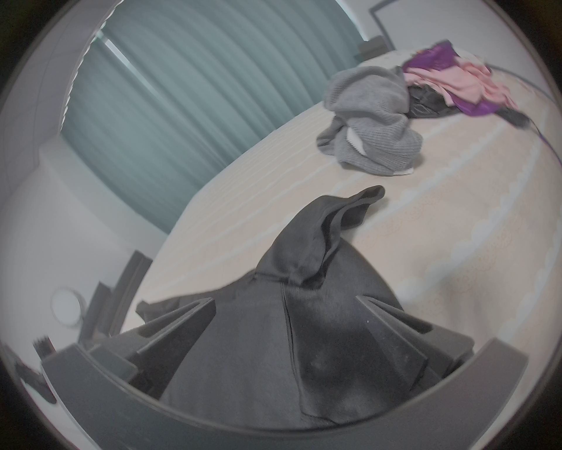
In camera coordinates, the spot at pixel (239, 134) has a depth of 120 cm.
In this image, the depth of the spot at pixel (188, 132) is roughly 113 cm.
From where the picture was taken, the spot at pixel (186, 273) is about 33 cm away.
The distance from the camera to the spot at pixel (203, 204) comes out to 69 cm.
